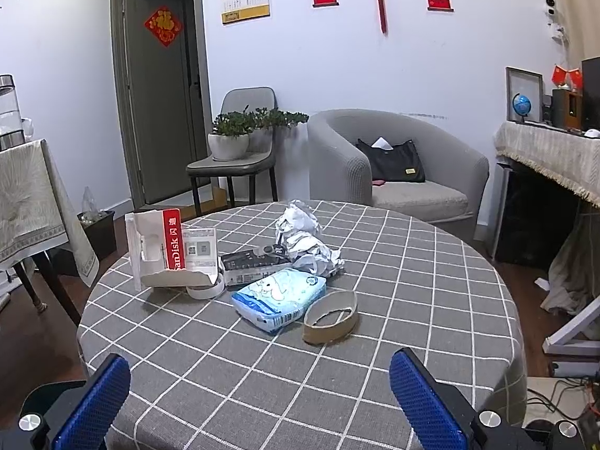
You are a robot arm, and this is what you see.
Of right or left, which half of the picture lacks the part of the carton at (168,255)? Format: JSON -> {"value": "right"}
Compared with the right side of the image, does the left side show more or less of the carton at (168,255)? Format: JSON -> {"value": "more"}
